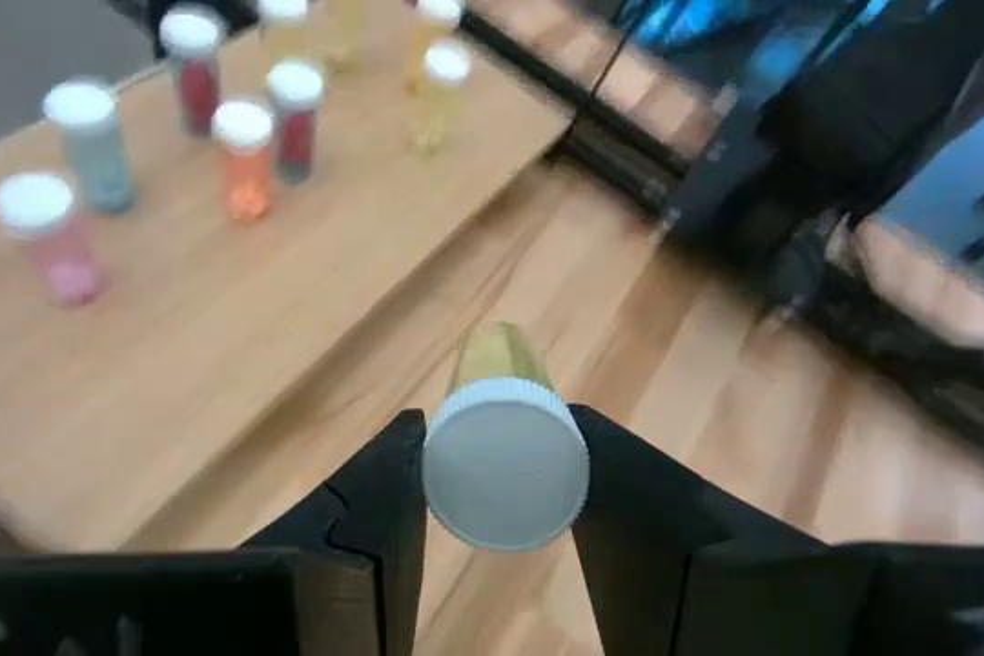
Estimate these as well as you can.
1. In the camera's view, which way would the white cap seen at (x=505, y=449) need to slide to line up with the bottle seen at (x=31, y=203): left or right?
Left
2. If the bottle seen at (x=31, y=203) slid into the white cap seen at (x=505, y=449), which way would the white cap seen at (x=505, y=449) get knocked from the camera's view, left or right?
Right
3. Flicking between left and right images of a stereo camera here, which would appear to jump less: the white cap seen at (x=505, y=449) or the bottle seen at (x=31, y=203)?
The bottle
